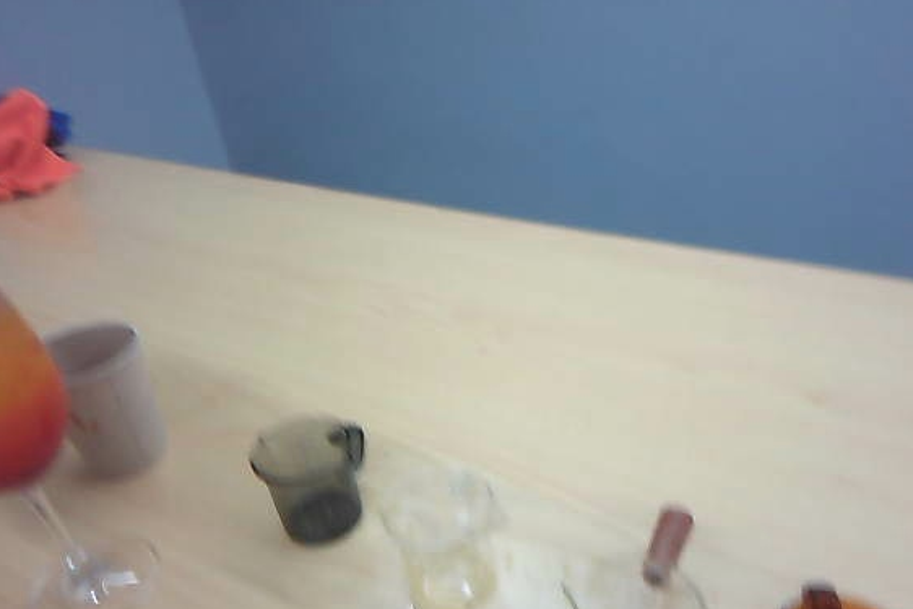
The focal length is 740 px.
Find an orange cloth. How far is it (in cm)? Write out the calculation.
Position in the image: (12, 145)
Edges: (12, 90), (24, 195)
Size in pixels = sqrt((24 - 12)^2 + (195 - 90)^2) = 106 px
Actual size ≈ 14.7 cm
Depth = focal length * actual size / size in pixels = 740 * 14.7 / 106 = 102.6 cm
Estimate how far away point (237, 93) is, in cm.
237.5
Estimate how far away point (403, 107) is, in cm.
206.2
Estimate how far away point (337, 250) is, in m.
0.79
